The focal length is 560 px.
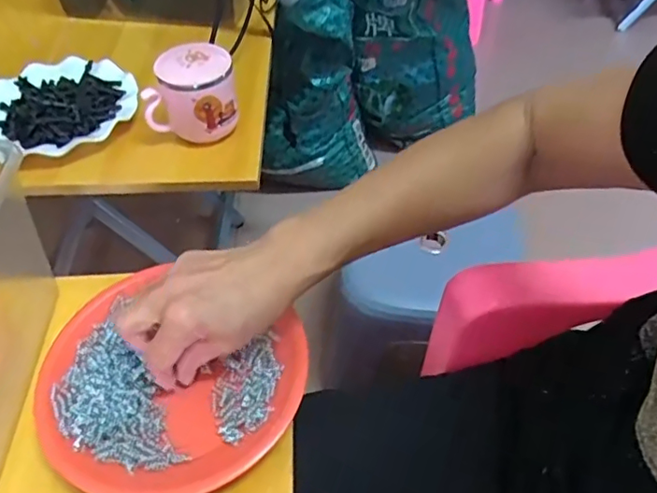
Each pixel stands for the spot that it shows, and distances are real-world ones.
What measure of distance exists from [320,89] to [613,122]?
0.79 metres

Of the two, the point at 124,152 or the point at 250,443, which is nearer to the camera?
the point at 250,443

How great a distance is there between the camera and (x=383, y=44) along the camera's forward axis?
111.8 cm

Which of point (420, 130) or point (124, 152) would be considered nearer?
point (124, 152)

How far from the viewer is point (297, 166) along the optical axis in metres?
1.21

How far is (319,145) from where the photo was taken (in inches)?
47.02

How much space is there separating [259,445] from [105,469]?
0.345ft

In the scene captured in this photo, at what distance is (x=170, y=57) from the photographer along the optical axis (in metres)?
0.59

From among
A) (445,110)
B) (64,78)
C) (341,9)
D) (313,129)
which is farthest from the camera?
(445,110)

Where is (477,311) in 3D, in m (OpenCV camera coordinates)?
(0.126, 0.055, 0.475)

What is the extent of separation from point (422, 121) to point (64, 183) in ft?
2.98

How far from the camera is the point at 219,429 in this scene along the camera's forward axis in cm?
40.6

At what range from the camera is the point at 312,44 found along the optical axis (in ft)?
3.24

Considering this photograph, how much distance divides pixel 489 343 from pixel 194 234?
819 millimetres

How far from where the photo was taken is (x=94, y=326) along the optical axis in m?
0.45

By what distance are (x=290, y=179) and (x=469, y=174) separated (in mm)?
874

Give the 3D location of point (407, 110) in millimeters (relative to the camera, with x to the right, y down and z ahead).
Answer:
(182, -312, 1282)

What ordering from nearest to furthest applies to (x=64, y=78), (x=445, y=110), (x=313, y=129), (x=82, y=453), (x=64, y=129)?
(x=82, y=453)
(x=64, y=129)
(x=64, y=78)
(x=313, y=129)
(x=445, y=110)

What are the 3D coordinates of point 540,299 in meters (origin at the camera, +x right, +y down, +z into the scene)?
(0.182, 0.045, 0.481)

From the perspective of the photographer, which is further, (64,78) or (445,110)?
(445,110)

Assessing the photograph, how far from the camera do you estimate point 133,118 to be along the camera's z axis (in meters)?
0.63

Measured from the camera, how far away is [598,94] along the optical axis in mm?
345

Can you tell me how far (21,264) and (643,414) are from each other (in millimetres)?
467
